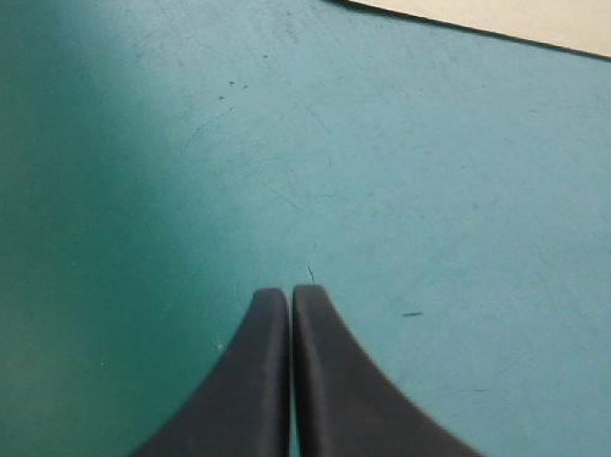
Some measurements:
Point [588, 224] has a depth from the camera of 29.4 centimetres.
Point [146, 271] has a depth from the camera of 30.6 centimetres.
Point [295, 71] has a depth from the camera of 36.8 centimetres.
